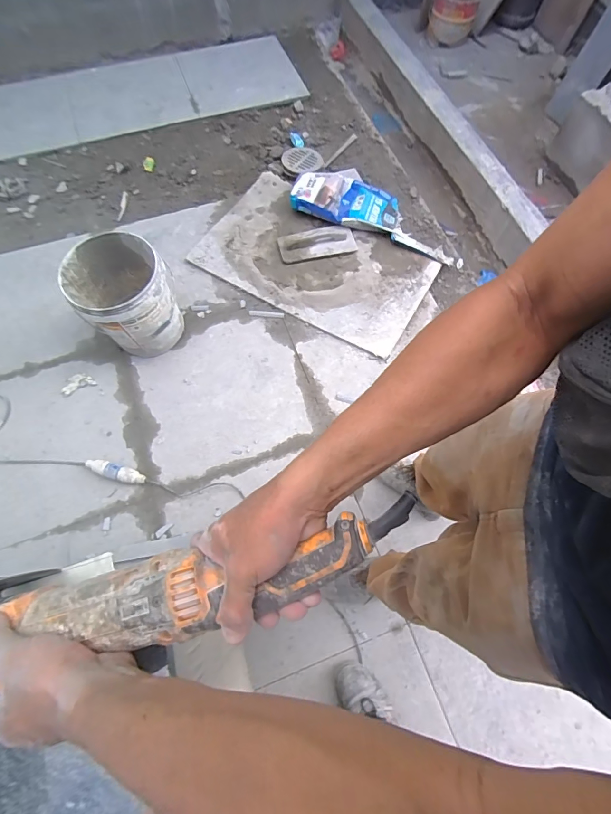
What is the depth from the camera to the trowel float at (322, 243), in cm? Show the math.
Edge pixels: (278, 251), (354, 237)
Real size parallel to the image plane ≈ 31.1 cm
Size in pixels = √((354 - 278)² + (251 - 237)²) = 77 px
Focal length ≈ 380 px
Depth = focal length × real size / size in pixels = 380 × 31.1 / 77 = 153.5 cm
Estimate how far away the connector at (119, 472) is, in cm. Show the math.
Edge pixels: (84, 462), (146, 481)
Real size parallel to the image plane ≈ 20.1 cm
Size in pixels = √((146 - 84)² + (481 - 462)²) = 65 px
Depth = focal length × real size / size in pixels = 380 × 20.1 / 65 = 117.5 cm
